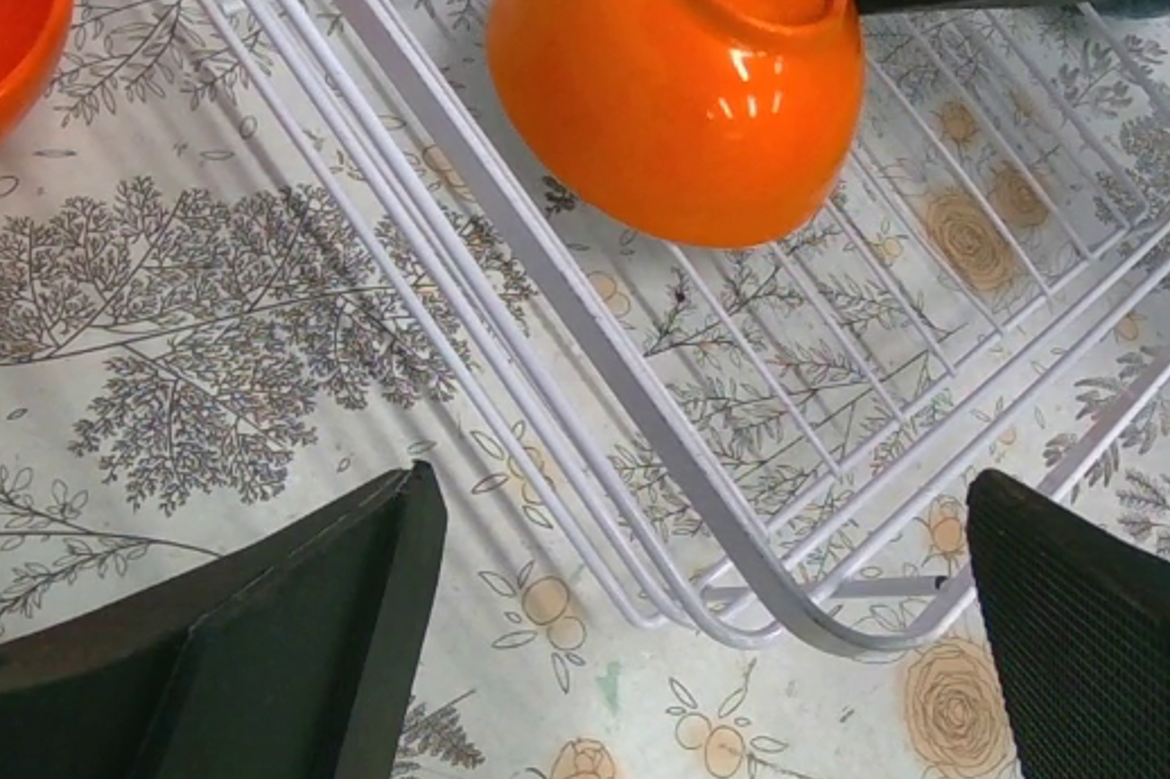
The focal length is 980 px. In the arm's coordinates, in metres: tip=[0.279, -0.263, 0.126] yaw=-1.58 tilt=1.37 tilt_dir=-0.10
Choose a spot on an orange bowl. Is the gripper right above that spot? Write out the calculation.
Orange bowl: at (676, 59)
Where the gripper would land: (512, 625)
Error right in the image ~ 0.009 m
Error up in the image ~ 0.124 m
Image right, in the arm's axes = (cos(yaw), sin(yaw)) = (cos(-1.58), sin(-1.58)) = (-0.009, -1.000)
Image up, in the arm's axes = (-sin(yaw), cos(yaw)) = (1.000, -0.009)
Move = error right * image right + error up * image up = 0.009 * (-0.009, -1.000) + 0.124 * (1.000, -0.009) = (0.124, -0.010) m
New position = tip + move = (0.279, -0.263) + (0.124, -0.010) = (0.403, -0.273) m
Distance to move = sqrt(0.124**2 + (-0.010)**2) = 0.124 m
Lined up (within 0.02 m)? 0.124 >= 0.02, so no
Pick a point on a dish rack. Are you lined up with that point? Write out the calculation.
Dish rack: at (1003, 274)
Where the gripper would land: (512, 625)
Error right in the image ~ 0.174 m
Error up in the image ~ 0.147 m
Image right, in the arm's axes = (cos(yaw), sin(yaw)) = (cos(-1.58), sin(-1.58)) = (-0.009, -1.000)
Image up, in the arm's axes = (-sin(yaw), cos(yaw)) = (1.000, -0.009)
Move = error right * image right + error up * image up = 0.174 * (-0.009, -1.000) + 0.147 * (1.000, -0.009) = (0.145, -0.175) m
New position = tip + move = (0.279, -0.263) + (0.145, -0.175) = (0.424, -0.438) m
Distance to move = sqrt(0.145**2 + (-0.175)**2) = 0.227 m
Lined up (within 0.02 m)? 0.227 >= 0.02, so no
